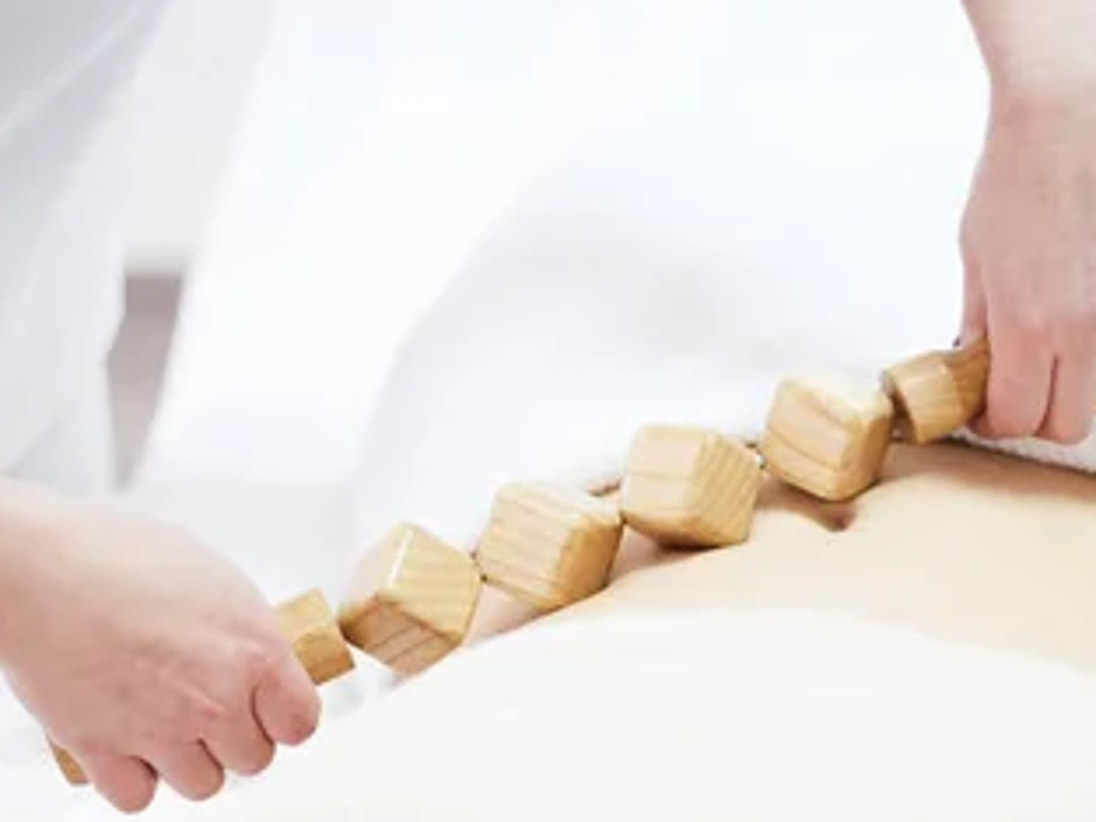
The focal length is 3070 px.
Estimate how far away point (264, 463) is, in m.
1.30
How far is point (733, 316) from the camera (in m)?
1.10
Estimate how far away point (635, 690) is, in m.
0.88
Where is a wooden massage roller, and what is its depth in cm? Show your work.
Position in the image: (649, 498)
Opposite edges: (54, 750), (985, 372)
Apparent size = √((985 − 54)² + (750 − 372)²) = 1005 px
Actual size ≈ 34.0 cm
Distance = focal length × actual size ÷ apparent size = 3070 × 34.0 ÷ 1005 = 103.9 cm
